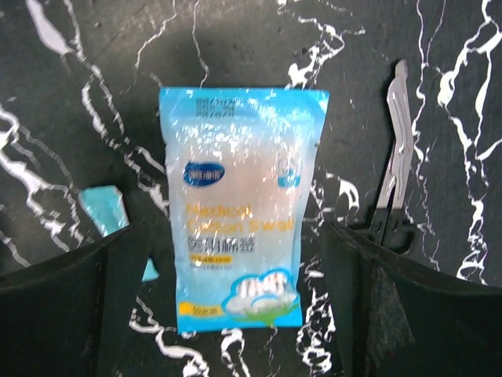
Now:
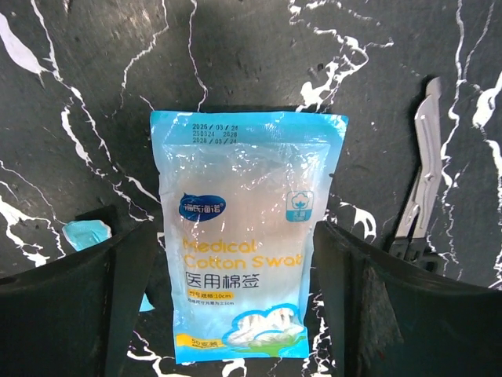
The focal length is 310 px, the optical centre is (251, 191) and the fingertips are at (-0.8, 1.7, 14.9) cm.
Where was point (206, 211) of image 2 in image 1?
[207, 178]
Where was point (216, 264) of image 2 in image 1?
[216, 228]
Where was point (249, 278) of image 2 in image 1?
[245, 242]
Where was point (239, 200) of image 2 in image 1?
[236, 167]
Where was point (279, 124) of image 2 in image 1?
[270, 100]
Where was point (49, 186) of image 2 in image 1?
[69, 156]
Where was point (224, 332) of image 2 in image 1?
[224, 298]
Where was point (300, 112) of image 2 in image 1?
[288, 90]
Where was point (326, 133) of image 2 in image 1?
[311, 108]
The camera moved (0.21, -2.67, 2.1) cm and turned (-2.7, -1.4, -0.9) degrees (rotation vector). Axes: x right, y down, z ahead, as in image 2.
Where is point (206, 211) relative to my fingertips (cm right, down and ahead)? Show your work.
In image 1: (207, 178)
Lens distortion: small
Corrected for the turn = (207, 178) rotated by (2.7, 1.4, 0.9) degrees = (215, 163)
Disparity in y = 163 − 211 = -48 px
Pixels from centre = 163 − 191 = -28 px
Depth = (focal length × move down − pixels from centre × move ahead) ÷ disparity = (310 × (-2.67) − (-28) × 2.1) ÷ (-48) = (-827.7 − (-58.8)) ÷ (-48) = -768.9 ÷ (-48) = 16.0 cm
Right of the camera = (x − centre x) × depth ÷ focal length = (206 − 251) × 16.0 ÷ 310 = -2.3 cm
Down from the camera = (y − centre y) × depth ÷ focal length = (211 − 191) × 16.0 ÷ 310 = 1.0 cm
From the fingertips = (right, down, depth) − fingertips = (-2.3, 1.0, 16.0) − (-0.8, 1.7, 14.9) = (-1.5, -0.7, 1.1) cm
Between the fingers? maybe
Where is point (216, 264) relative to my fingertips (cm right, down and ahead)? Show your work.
In image 1: (216, 228)
Lens distortion: small
Corrected for the turn = (216, 228) rotated by (2.7, 1.4, 0.9) degrees = (223, 213)
Disparity in y = 213 − 264 = -51 px
Pixels from centre = 213 − 191 = 22 px
Depth = (focal length × move down − pixels from centre × move ahead) ÷ disparity = (310 × (-2.67) − 22 × 2.1) ÷ (-51) = (-827.7 − 46.2) ÷ (-51) = -873.9 ÷ (-51) = 17.1 cm
Right of the camera = (x − centre x) × depth ÷ focal length = (216 − 251) × 17.1 ÷ 310 = -1.9 cm
Down from the camera = (y − centre y) × depth ÷ focal length = (264 − 191) × 17.1 ÷ 310 = 4.0 cm
From the fingertips = (right, down, depth) − fingertips = (-1.9, 4.0, 17.1) − (-0.8, 1.7, 14.9) = (-1.1, 2.3, 2.2) cm
Between the fingers? no
